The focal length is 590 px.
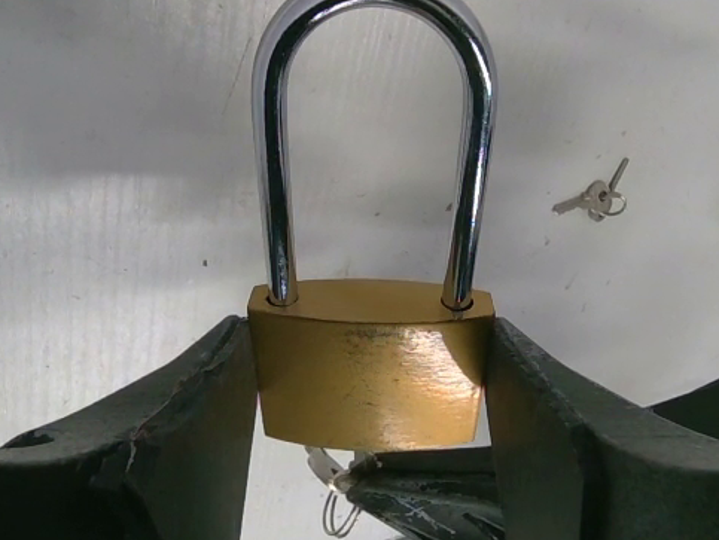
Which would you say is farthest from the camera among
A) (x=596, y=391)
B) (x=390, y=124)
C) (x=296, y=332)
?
(x=390, y=124)

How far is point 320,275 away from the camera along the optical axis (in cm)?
23.0

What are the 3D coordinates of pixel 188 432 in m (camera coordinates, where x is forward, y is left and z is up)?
(0.087, 0.025, -0.024)

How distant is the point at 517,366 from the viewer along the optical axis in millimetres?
107

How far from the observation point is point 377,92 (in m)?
0.199

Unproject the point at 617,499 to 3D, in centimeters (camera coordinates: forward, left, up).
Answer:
(6.1, -2.7, -2.4)

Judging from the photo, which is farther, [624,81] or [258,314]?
[624,81]

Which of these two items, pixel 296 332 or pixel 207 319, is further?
pixel 207 319

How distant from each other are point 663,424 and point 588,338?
0.300m

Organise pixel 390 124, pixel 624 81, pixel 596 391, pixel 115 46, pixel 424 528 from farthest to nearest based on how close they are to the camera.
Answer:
pixel 624 81 > pixel 390 124 > pixel 424 528 > pixel 115 46 > pixel 596 391

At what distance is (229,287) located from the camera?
213mm

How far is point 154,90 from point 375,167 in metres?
0.083

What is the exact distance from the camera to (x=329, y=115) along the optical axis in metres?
0.195

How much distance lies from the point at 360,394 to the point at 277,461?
0.162 m

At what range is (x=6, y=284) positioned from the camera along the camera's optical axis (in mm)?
174

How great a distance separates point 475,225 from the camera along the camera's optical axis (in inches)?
4.80

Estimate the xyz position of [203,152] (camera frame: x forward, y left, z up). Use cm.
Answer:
(18.1, 4.8, 3.6)

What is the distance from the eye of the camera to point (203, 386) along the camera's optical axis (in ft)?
0.320

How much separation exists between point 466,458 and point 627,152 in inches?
7.28

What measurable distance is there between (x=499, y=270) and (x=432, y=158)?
0.267 feet

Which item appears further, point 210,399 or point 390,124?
point 390,124

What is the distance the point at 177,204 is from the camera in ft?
0.611
